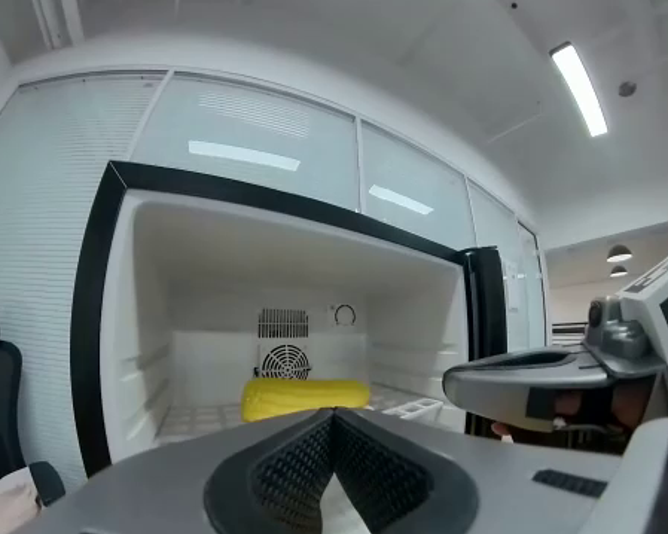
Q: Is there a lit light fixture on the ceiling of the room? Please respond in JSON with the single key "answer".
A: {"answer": "yes"}
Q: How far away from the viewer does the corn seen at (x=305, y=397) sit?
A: 19 centimeters
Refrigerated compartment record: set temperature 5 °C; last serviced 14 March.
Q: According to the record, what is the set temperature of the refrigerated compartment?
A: 5 °C
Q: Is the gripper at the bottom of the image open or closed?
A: The gripper appears to be closed, as its two fingers meet at the tips.
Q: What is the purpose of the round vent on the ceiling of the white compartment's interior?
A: The round vent is on the back wall, not the ceiling; its purpose is presumably airflow.
